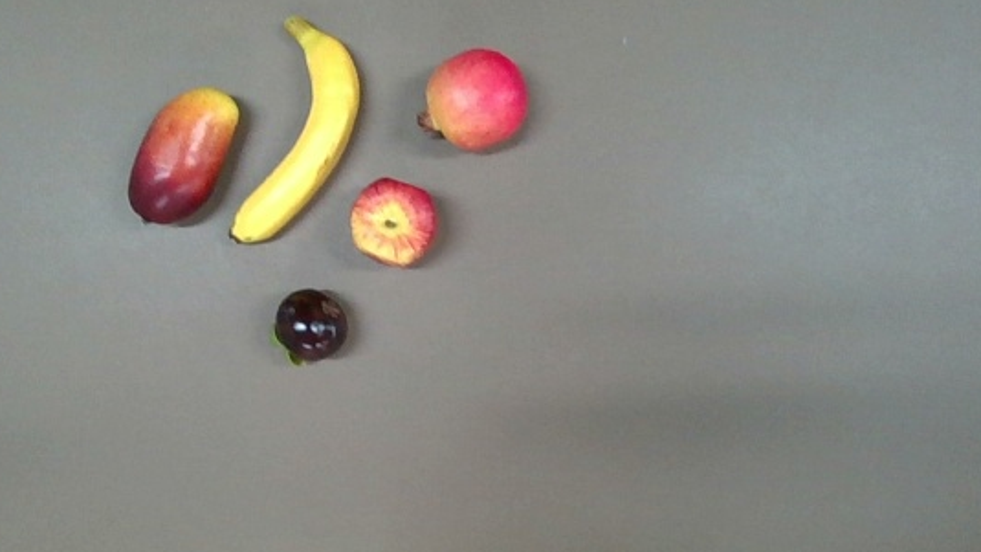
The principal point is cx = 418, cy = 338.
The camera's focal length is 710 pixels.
Operator: Give three numbers, x, y, z, in inches: the position of the red-yellow mango relative to the camera, with axes x right, y down, z forward.
Robot: (-7.4, -5.7, 22.1)
Operator: What are the camera-frame x, y, z coordinates of the dark plum, in inches? The axes are x right, y down, z forward.
Robot: (-3.4, -0.5, 22.6)
Operator: If the camera's axes are x right, y down, z forward, what are the coordinates of the small red apple relative to the camera, in inches?
Robot: (-0.8, -3.5, 21.8)
Operator: Identify the yellow banana and give its position relative to the camera as x, y, z in inches, using the axes x right, y down, z forward.
Robot: (-3.6, -6.5, 22.6)
